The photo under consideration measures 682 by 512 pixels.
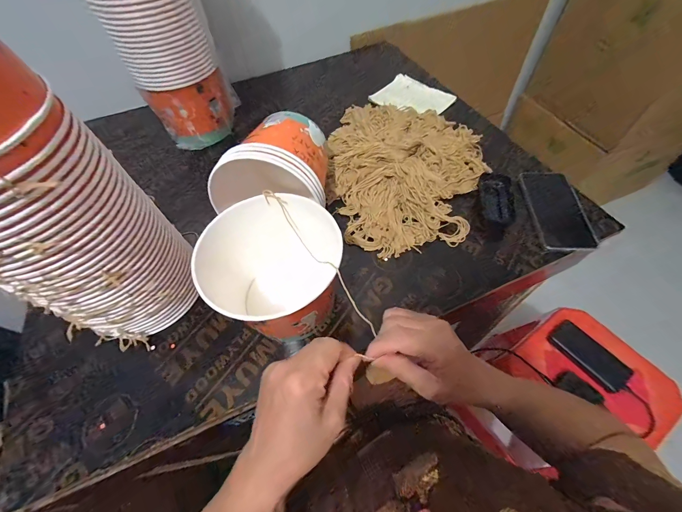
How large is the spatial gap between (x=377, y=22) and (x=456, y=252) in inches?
31.76

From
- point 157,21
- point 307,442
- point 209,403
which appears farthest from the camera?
point 157,21

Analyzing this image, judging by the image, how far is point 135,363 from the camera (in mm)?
400

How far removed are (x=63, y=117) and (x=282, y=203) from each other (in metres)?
0.218

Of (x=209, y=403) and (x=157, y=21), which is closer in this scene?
(x=209, y=403)

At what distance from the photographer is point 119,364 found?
40.0 cm

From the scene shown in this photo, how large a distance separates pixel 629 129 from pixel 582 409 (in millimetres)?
872

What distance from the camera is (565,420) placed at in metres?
0.306

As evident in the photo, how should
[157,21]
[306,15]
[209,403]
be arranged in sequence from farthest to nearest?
[306,15]
[157,21]
[209,403]

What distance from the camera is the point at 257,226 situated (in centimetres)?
37.3

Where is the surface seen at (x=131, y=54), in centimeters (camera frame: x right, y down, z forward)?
(-34.8, -33.4, 47.9)

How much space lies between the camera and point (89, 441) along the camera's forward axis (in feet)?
1.151

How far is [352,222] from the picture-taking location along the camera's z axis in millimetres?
503

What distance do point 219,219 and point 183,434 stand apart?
10.24 inches

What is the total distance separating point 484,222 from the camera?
48.2cm

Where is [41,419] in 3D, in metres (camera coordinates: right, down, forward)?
(-0.377, 0.206, 0.363)

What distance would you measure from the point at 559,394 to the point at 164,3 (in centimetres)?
77.6

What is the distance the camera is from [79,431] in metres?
0.358

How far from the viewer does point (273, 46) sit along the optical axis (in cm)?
71.7

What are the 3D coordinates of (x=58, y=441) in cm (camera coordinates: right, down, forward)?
(-34.2, 22.5, 35.0)

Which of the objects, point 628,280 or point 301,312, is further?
point 628,280

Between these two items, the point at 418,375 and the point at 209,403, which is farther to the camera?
the point at 209,403

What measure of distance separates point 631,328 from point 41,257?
1098 mm
